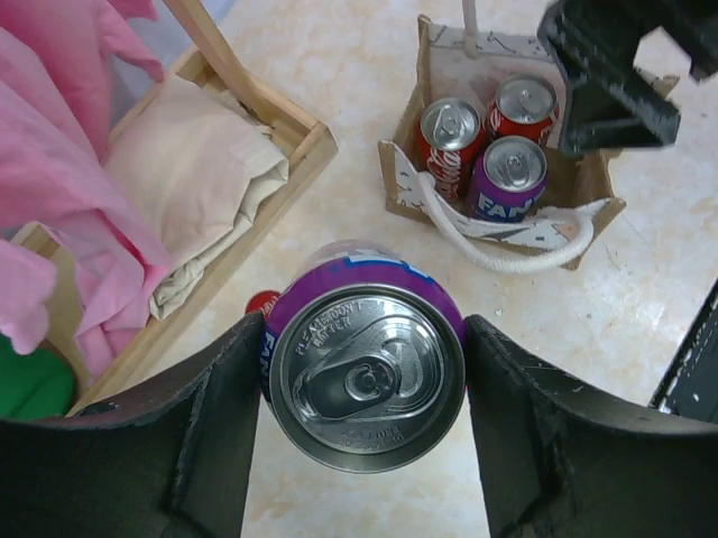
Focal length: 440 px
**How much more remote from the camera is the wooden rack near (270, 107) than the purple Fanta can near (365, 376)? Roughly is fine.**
Roughly 16 inches.

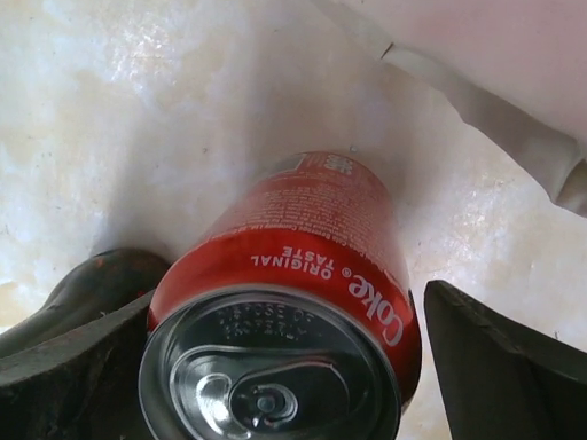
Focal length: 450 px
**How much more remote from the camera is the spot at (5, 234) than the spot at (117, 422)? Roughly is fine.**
Roughly 5 inches.

